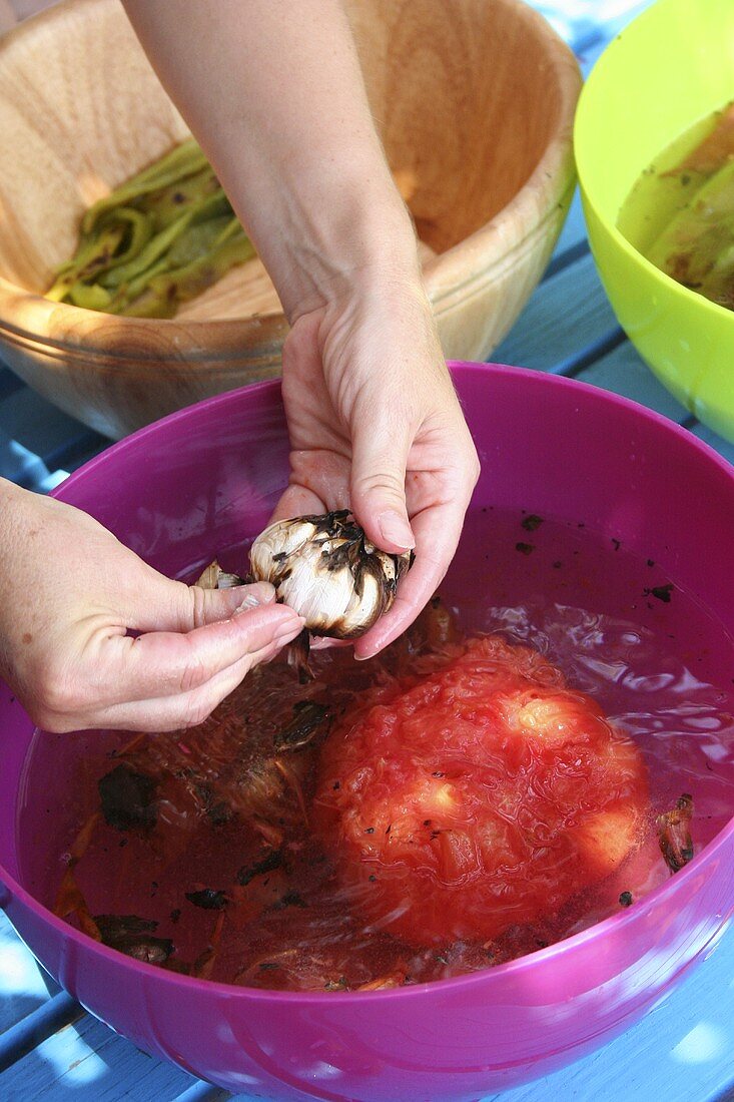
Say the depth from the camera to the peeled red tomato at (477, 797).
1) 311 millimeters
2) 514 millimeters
2) 514 millimeters

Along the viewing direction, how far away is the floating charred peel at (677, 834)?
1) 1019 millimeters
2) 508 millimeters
2) 508 millimeters

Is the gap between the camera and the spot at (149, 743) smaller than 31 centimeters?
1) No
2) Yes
1) No

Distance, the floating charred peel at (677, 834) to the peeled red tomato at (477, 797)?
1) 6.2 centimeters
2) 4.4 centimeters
1) 6.2 centimeters

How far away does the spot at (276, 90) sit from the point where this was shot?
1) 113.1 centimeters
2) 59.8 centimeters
2) 59.8 centimeters

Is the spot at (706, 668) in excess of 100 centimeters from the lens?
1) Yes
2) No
2) No

